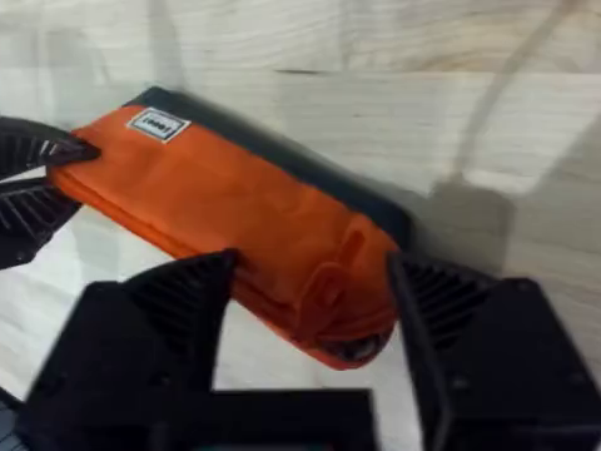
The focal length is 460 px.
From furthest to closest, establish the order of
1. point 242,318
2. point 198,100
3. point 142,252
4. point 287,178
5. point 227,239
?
point 142,252 → point 242,318 → point 198,100 → point 287,178 → point 227,239

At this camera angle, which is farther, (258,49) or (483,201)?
(258,49)

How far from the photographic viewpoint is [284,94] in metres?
0.274

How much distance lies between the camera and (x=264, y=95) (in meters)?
0.282

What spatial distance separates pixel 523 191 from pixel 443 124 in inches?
1.96

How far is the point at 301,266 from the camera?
217 millimetres

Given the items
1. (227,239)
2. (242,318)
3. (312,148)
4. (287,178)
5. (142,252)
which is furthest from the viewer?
(142,252)

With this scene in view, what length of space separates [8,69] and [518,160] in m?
0.456

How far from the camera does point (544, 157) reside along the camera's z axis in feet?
0.678

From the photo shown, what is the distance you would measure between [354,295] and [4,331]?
0.599 m

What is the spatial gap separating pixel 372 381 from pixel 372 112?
0.172 m

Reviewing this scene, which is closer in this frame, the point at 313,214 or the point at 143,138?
the point at 313,214

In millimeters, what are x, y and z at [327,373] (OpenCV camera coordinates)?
(19, 103, 320)

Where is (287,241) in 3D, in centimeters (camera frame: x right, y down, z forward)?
(-0.6, 0.7, 21.8)

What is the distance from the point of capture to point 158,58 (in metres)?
0.324

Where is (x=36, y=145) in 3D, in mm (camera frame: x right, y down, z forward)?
(-147, -45, 258)

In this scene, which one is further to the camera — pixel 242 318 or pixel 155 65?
pixel 242 318

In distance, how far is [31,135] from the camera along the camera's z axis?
10.00 inches

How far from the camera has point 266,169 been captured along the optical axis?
0.250 metres

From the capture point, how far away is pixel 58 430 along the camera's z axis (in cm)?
10.2

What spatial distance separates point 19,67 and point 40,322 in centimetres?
29.7

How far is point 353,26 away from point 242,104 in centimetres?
8.9

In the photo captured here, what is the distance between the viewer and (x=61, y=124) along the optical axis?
41.3 cm
